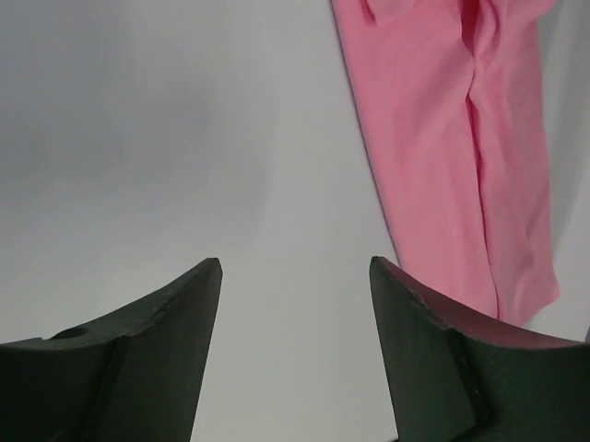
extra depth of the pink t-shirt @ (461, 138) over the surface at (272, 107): 3.5 inches
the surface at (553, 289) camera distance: 18.7 inches
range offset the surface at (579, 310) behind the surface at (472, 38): 11.1 inches
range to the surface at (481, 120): 12.4 inches
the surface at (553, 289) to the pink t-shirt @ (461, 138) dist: 12.1 inches
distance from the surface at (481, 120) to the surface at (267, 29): 8.3 inches
